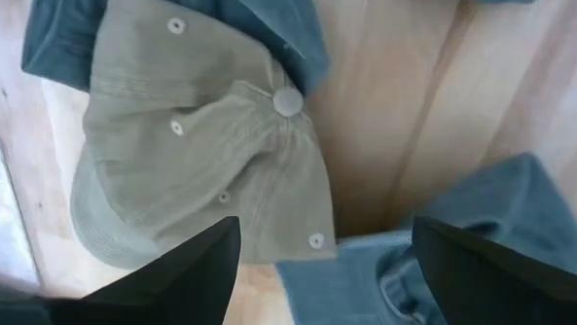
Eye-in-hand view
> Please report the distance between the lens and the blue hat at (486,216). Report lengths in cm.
about 15.2 centimetres
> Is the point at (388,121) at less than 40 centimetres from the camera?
yes
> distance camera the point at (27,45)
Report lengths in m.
about 0.199 metres
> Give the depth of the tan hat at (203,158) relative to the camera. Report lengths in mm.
about 191 millimetres
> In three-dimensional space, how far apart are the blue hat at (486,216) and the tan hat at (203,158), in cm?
about 15.6 centimetres
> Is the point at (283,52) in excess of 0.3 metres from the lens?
no
